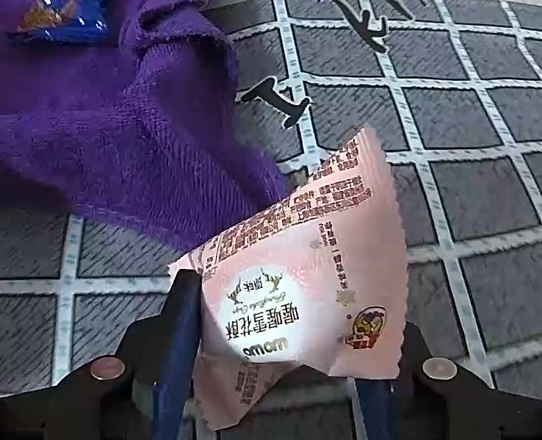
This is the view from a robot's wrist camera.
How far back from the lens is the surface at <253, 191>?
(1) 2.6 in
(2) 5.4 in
2

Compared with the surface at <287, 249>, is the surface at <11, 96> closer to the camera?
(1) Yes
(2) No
2

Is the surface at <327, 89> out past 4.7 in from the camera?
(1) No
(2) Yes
2

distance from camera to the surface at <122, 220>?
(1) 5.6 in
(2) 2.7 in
1

